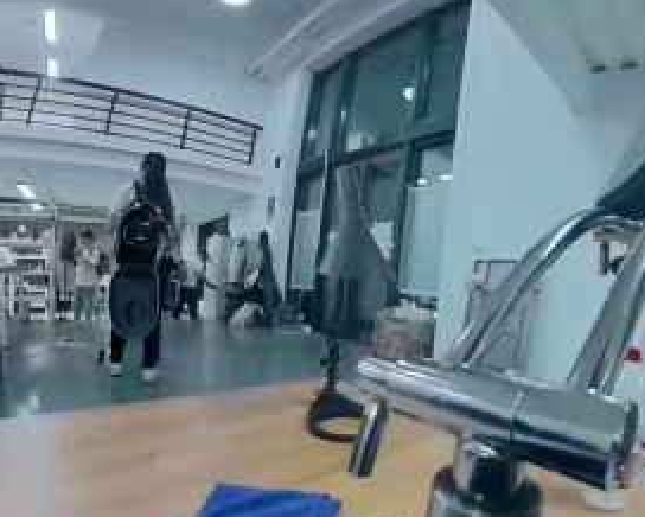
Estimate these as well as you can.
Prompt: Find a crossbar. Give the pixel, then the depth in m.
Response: (489, 418), 0.06 meters

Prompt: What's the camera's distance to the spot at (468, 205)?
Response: 3.02 meters or so.

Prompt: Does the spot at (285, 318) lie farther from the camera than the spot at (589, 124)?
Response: Yes

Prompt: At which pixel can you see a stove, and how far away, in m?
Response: I don't see the stove anywhere in the frame.

